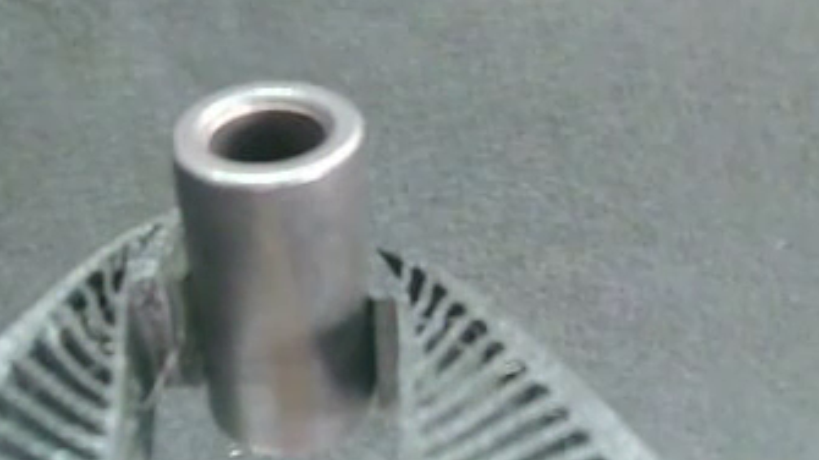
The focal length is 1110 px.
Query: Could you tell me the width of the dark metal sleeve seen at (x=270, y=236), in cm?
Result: 2.0
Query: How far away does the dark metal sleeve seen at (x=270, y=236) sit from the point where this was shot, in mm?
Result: 111
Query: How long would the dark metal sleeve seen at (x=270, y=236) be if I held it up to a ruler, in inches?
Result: 1.6
